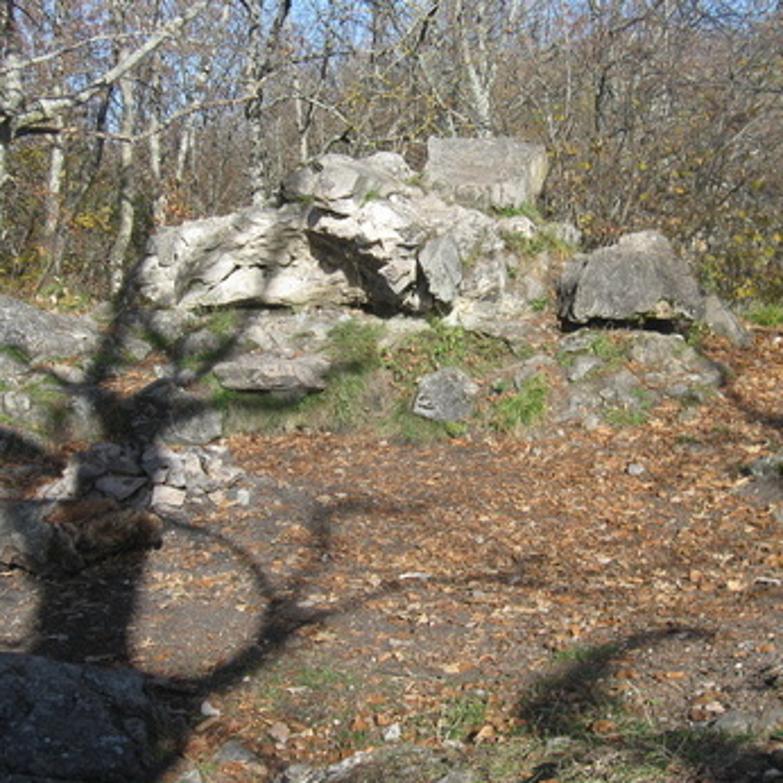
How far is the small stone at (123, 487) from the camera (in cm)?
711.5
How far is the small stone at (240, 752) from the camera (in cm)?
407.0
